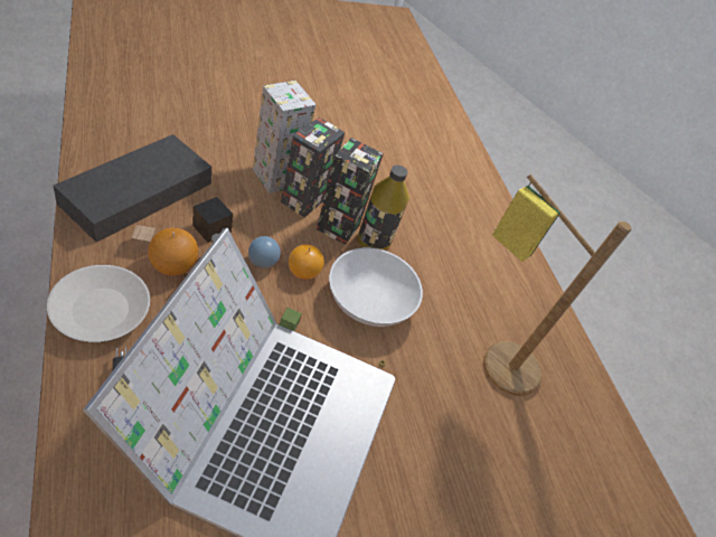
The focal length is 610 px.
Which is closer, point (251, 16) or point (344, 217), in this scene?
point (344, 217)

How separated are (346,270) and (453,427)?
337 millimetres

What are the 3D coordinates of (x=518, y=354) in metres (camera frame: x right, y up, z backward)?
(0.274, -0.146, -1.047)

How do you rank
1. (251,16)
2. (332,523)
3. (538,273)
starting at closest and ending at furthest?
(332,523), (538,273), (251,16)

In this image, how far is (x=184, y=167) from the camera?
1162mm

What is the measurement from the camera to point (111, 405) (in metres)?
0.713

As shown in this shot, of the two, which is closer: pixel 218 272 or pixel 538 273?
pixel 218 272

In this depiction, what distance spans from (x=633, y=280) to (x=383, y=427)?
1.954 metres

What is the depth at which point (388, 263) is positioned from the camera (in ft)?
3.751

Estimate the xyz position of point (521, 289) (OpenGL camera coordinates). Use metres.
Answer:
(0.328, -0.041, -1.225)

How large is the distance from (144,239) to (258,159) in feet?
0.980

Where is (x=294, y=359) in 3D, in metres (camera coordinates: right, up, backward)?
(-0.102, -0.147, -0.988)

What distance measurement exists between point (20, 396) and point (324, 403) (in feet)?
3.722

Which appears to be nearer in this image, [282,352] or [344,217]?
[282,352]

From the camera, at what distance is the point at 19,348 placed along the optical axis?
1756 millimetres

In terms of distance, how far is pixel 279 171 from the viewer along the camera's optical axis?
1203 millimetres

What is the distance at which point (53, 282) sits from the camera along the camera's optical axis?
99.2 centimetres

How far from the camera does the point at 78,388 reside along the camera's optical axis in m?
0.888

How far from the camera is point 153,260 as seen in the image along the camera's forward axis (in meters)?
1.010

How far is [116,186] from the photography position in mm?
1092

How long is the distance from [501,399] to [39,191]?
181.1cm

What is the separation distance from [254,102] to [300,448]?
2.780 feet

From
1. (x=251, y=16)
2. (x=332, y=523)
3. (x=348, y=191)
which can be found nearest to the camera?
(x=332, y=523)
